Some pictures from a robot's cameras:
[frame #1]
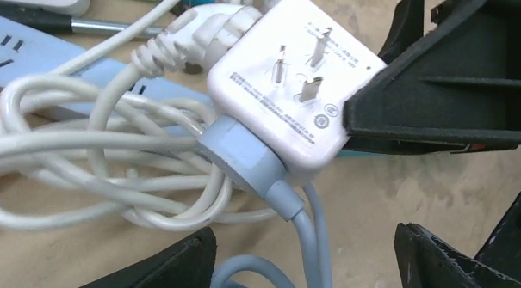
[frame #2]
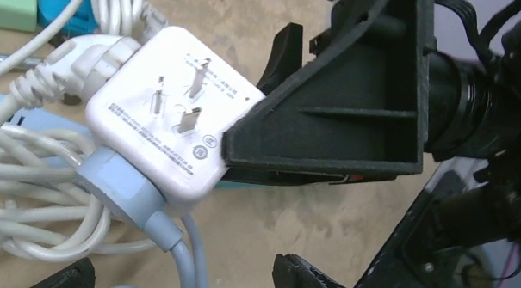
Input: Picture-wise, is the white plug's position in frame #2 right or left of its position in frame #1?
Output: left
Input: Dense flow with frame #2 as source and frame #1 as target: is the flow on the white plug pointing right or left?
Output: right
